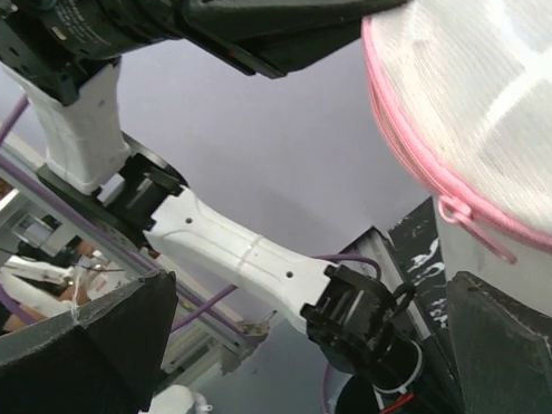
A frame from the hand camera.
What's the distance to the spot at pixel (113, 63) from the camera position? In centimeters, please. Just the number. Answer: 37.0
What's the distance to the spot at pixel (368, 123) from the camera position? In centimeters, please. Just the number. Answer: 71.1
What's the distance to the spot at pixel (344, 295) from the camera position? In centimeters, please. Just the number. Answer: 45.4
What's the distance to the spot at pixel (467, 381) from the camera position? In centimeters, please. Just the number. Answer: 12.0
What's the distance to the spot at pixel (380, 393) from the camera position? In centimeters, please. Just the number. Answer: 50.2
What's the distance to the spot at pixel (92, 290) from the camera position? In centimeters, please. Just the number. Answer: 103.0
